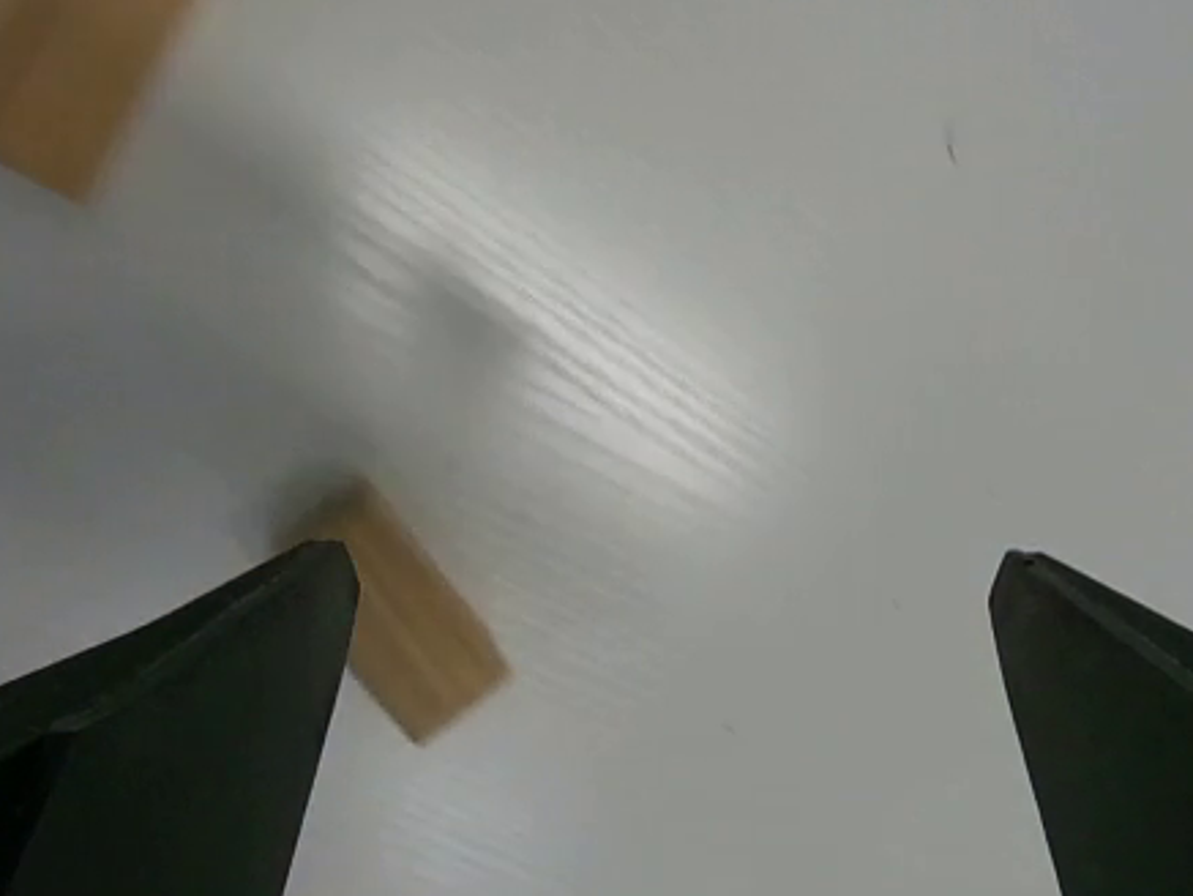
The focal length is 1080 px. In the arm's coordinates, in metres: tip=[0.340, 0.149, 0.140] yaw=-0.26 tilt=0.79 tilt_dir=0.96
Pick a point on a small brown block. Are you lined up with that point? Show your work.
Small brown block: pixel (424, 651)
Where the gripper would land if lowered straight down: (486, 432)
Offset right in the image ≈ -0.020 m
Offset up in the image ≈ -0.052 m
Image right, in the arm's axes = (cos(yaw), sin(yaw)) = (cos(-0.26), sin(-0.26)) = (0.966, -0.257)
Image up, in the arm's axes = (-sin(yaw), cos(yaw)) = (0.257, 0.966)
Move = offset right × image right + offset up × image up = -0.020 × (0.966, -0.257) + (-0.052) × (0.257, 0.966) = (-0.033, -0.045) m
New position = tip + move = (0.340, 0.149) + (-0.033, -0.045) = (0.307, 0.104) m
Length of the move = √((-0.033)² + (-0.045)²) = 0.056 m
Lined up (within 0.02 m)? 0.056 ≥ 0.02, so no
